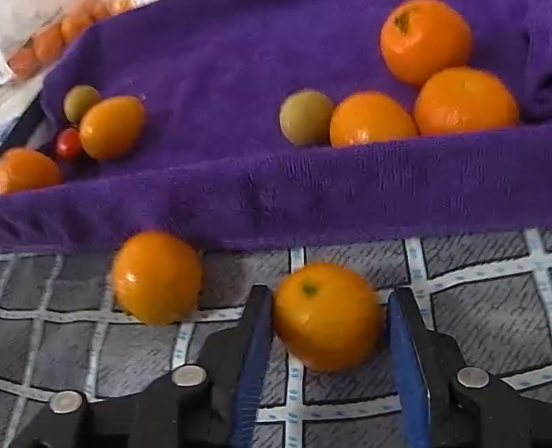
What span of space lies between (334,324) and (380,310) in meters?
0.016

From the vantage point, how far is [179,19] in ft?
0.936

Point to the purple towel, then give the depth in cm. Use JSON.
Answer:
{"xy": [256, 59], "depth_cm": 23.7}

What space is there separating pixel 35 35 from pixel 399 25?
1.304ft

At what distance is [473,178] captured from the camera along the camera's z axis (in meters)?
0.116

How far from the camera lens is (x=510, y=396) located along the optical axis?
6.6 centimetres

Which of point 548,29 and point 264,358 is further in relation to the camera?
point 548,29

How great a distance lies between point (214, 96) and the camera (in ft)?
0.736

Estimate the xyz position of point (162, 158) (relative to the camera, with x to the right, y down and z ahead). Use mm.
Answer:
(-58, -32, 204)

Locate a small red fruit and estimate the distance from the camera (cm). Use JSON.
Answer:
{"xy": [68, 141], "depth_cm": 21.2}

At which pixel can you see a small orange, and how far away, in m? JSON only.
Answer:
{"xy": [327, 315], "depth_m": 0.101}

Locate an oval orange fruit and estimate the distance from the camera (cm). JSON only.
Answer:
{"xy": [112, 126], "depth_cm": 20.2}

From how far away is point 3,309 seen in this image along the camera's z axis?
181 mm

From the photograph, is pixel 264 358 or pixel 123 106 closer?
pixel 264 358

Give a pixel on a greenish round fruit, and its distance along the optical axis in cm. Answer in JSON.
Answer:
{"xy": [307, 117], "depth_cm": 16.4}

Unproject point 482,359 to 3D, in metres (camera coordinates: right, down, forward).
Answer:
(0.059, 0.041, 0.106)

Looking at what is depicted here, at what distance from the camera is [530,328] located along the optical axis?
0.105 m

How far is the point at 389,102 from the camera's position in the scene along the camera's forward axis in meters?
0.140

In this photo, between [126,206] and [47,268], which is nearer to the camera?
[126,206]

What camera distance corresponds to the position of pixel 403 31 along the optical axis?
0.509 ft

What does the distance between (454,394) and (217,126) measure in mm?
171

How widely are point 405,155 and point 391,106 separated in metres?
0.030
